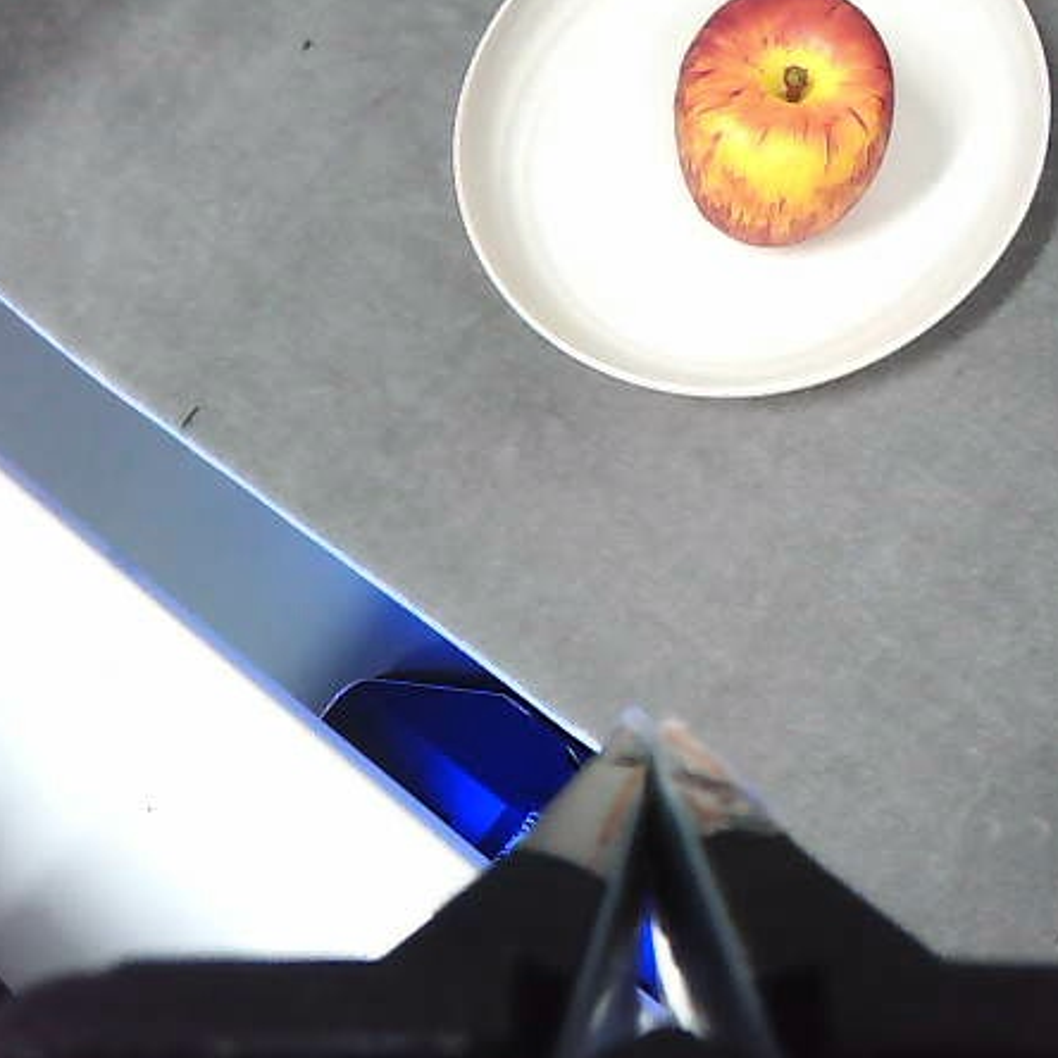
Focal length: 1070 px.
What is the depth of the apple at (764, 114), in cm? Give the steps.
Real size ≈ 6.5 cm
Endpoints: (675, 114), (892, 114)
Apparent size = 892 - 675 = 217 px
Distance from the camera = focal length · real size / apparent size = 1070 · 6.5 / 217 = 32.1 cm
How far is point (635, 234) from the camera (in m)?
0.387
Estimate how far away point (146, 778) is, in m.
0.390
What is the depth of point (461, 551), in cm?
37.5
